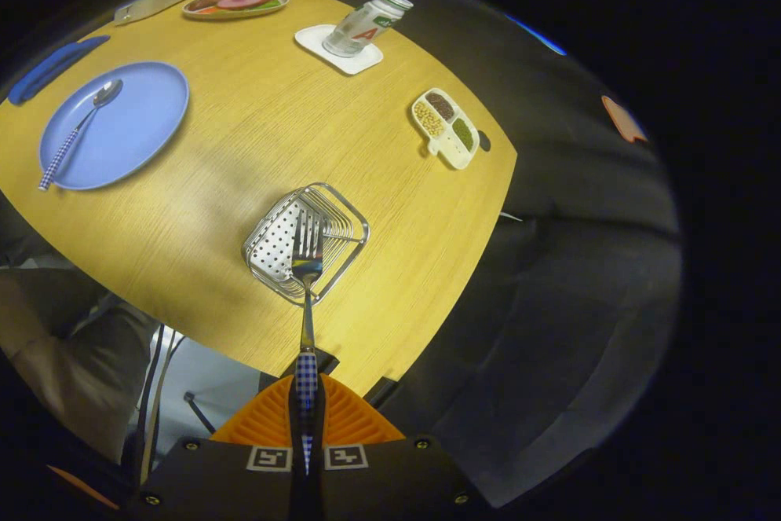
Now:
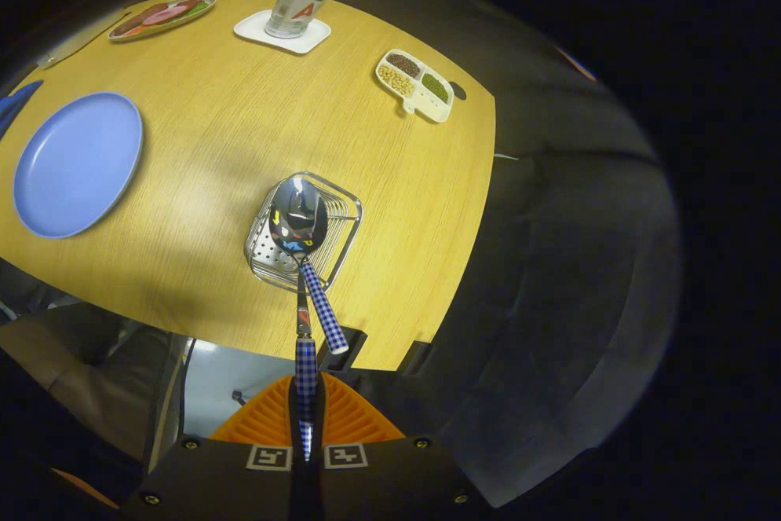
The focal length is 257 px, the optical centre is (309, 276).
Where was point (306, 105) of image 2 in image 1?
[340, 126]
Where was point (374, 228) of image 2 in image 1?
[370, 258]
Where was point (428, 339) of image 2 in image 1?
[397, 377]
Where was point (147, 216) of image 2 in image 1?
[158, 190]
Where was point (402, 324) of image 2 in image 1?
[375, 357]
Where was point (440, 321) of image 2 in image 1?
[411, 363]
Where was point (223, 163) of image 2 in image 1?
[246, 161]
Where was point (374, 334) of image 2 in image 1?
[346, 362]
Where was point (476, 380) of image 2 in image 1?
[432, 426]
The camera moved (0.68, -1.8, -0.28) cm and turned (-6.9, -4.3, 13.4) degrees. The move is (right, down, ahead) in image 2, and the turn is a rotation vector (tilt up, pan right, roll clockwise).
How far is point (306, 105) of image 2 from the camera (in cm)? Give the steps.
Same point in image 1: (340, 126)
Lens distortion: too large to triangulate
Depth ≈ 25.7 cm
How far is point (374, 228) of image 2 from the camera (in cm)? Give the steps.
Same point in image 1: (370, 258)
Lens distortion: too large to triangulate
Depth ≈ 32.2 cm
